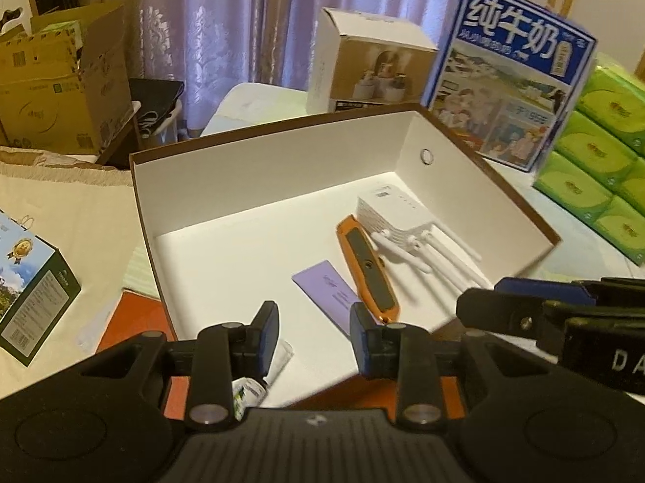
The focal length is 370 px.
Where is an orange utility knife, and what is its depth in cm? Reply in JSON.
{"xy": [366, 273], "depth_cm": 36.4}
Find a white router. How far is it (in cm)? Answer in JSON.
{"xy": [398, 219], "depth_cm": 38.3}
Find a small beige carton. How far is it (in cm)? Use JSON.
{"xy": [364, 62], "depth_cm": 41.4}
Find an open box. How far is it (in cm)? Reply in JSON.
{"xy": [277, 141], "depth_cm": 36.5}
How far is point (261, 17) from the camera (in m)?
1.248
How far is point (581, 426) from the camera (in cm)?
4.5
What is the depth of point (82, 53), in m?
0.716
